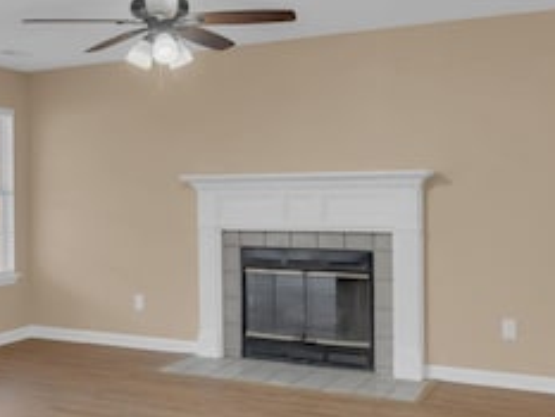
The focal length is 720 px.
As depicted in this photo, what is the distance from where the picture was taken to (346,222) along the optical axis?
531 cm

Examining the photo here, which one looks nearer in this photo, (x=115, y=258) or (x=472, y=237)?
(x=472, y=237)

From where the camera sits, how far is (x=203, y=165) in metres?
5.81

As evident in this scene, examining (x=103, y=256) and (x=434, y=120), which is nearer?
(x=434, y=120)

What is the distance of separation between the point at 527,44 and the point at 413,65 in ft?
2.41

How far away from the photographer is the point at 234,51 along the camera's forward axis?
18.5 ft

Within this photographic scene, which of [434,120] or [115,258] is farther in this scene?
[115,258]

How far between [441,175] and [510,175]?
17.3 inches

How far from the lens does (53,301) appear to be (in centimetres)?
642

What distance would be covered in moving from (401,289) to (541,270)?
0.90 m

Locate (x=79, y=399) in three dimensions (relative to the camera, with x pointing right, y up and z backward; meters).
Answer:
(-1.29, -1.22, -4.60)

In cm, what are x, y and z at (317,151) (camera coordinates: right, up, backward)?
(28, 43, -545)

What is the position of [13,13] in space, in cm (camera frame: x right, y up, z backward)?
(-166, 123, -435)

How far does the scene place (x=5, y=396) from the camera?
4.61 meters

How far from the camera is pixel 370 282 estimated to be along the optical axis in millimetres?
5303

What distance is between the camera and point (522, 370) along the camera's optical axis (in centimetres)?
496

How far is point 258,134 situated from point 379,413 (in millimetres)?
2270

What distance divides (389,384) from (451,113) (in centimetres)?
188

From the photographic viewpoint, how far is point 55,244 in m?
6.38

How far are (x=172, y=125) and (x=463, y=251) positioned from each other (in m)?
2.47

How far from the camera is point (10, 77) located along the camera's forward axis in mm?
6249
